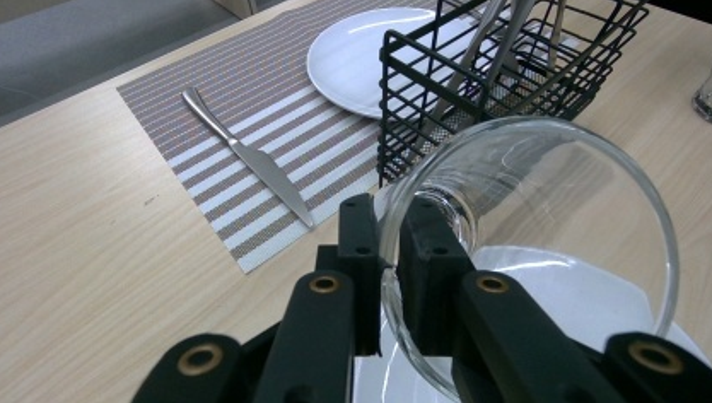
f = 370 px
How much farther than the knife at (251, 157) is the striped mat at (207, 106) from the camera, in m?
0.05m farther.
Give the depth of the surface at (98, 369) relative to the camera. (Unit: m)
The surface at (98, 369) sits about 0.24m away.
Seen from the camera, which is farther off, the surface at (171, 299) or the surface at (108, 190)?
The surface at (108, 190) is farther.
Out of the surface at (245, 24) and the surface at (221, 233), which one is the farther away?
That would be the surface at (245, 24).
